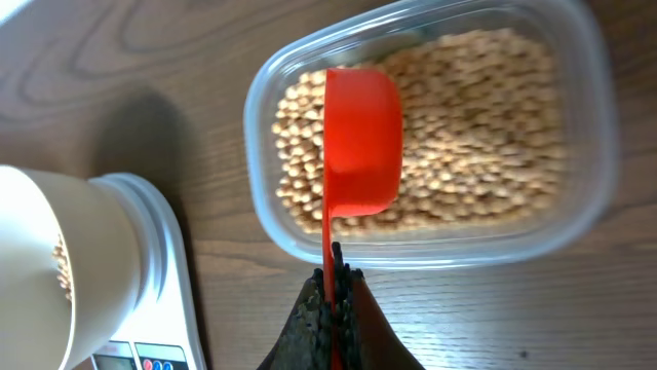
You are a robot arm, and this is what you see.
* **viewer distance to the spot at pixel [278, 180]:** 7.4 inches
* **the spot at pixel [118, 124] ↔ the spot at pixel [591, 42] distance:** 15.0 inches
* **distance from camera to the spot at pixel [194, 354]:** 11.3 inches
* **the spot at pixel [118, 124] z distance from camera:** 13.5 inches
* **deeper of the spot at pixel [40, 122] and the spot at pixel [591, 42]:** the spot at pixel [40, 122]
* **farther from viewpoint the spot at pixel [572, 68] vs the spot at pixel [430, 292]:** the spot at pixel [430, 292]
